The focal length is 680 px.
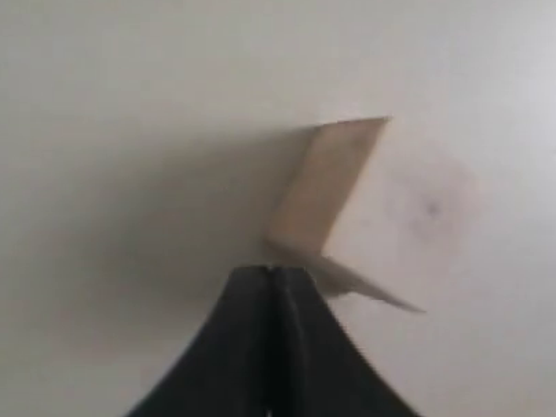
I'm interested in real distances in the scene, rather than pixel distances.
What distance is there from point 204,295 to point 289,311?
0.105 metres

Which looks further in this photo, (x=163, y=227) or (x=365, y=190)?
(x=163, y=227)

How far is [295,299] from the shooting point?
0.104 metres

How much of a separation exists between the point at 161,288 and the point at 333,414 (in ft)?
0.414

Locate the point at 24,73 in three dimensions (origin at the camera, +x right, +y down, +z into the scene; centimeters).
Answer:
(-6.7, -3.5, 17.5)

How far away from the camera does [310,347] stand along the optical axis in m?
0.090

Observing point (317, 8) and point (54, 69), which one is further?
point (317, 8)

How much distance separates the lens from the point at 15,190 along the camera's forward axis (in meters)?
0.177

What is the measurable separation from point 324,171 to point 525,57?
0.108 meters

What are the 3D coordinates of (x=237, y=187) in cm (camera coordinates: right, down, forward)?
(-1.2, -0.6, 20.4)

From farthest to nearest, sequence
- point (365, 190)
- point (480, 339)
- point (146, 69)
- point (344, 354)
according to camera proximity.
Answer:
point (480, 339) → point (146, 69) → point (365, 190) → point (344, 354)

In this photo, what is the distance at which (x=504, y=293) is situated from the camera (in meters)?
0.252

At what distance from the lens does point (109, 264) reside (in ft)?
0.620

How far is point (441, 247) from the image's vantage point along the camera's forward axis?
0.182 meters

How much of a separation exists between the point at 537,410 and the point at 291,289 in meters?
0.190

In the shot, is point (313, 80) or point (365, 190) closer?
point (365, 190)

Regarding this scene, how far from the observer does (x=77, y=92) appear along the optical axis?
18.1cm

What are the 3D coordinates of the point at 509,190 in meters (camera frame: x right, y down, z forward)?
(0.085, -0.007, 0.250)

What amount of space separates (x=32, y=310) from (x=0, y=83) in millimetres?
60

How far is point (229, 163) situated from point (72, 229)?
4.8 centimetres

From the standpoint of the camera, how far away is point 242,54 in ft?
0.659

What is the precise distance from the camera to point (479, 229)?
9.64 inches

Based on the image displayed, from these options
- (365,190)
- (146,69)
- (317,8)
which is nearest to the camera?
(365,190)
